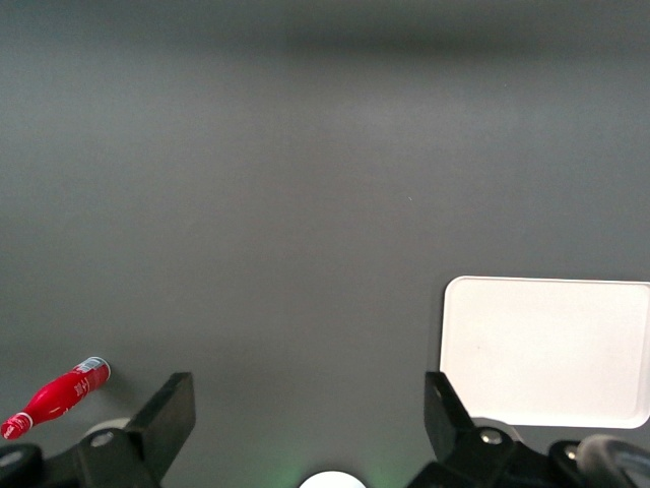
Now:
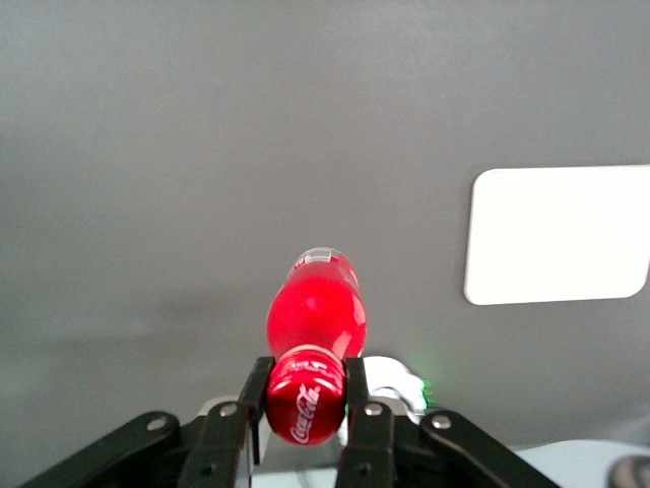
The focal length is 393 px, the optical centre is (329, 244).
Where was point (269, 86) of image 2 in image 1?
[235, 182]
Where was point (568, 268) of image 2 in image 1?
[555, 389]
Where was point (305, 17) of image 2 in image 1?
[273, 120]
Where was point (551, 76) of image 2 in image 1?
[526, 185]
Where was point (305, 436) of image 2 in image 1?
moved
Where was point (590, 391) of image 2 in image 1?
out of view
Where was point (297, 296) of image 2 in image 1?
moved
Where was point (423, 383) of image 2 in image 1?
out of view
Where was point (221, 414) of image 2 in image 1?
on the gripper
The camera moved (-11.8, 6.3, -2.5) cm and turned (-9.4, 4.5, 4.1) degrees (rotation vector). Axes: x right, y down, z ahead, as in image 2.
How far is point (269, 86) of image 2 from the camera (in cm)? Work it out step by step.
Same point in image 1: (235, 182)
Lens distortion: small
Corrected for the turn = (235, 182) rotated by (9.4, -4.5, -4.1) degrees = (190, 120)
Shift in x = 190 − 269 = -79 px
Pixels from centre = 190 − 329 = -139 px
Depth = (focal length × move right − pixels from centre × move ahead) ÷ shift = (393 × (-11.8) − (-139) × (-2.5)) ÷ (-79) = (-4637.4 − 347.5) ÷ (-79) = -4984.9 ÷ (-79) = 63.1 cm
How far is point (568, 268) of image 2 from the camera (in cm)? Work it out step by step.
Same point in image 1: (555, 389)
Lens distortion: small
Corrected for the turn = (555, 389) rotated by (9.4, -4.5, -4.1) degrees = (514, 301)
Shift in x = 514 − 568 = -54 px
Pixels from centre = 514 − 329 = 185 px
Depth = (focal length × move right − pixels from centre × move ahead) ÷ shift = (393 × (-11.8) − 185 × (-2.5)) ÷ (-54) = (-4637.4 − (-462.5)) ÷ (-54) = -4174.9 ÷ (-54) = 77.3 cm
